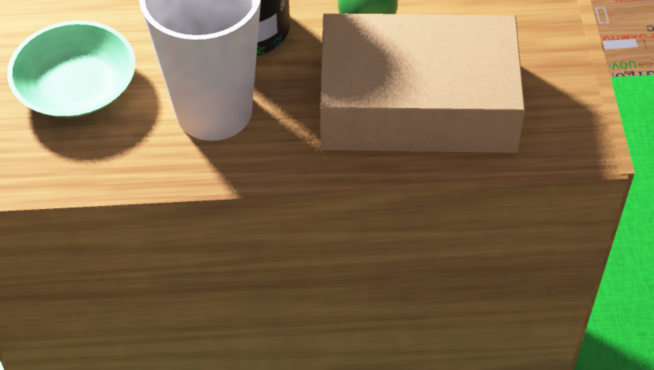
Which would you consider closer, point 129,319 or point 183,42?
point 183,42

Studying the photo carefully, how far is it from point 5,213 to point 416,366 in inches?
14.33

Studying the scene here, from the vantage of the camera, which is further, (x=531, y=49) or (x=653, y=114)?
(x=653, y=114)

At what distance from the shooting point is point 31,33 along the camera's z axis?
2.993 ft

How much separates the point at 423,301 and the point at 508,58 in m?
0.204

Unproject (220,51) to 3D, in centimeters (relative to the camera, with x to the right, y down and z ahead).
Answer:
(-6.4, -8.1, 77.3)

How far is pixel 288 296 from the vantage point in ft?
3.031

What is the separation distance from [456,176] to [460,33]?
9.6 centimetres

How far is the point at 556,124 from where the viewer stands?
0.860 metres

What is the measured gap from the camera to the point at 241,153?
0.847 metres

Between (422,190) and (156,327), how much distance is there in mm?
245

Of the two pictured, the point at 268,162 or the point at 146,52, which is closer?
the point at 268,162

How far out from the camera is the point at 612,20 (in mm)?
2681

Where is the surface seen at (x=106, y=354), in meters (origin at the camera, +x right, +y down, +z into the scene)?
(-0.167, 0.129, 0.976)

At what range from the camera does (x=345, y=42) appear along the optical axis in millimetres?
846

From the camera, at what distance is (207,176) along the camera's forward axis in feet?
2.741

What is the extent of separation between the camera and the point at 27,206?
0.822 metres
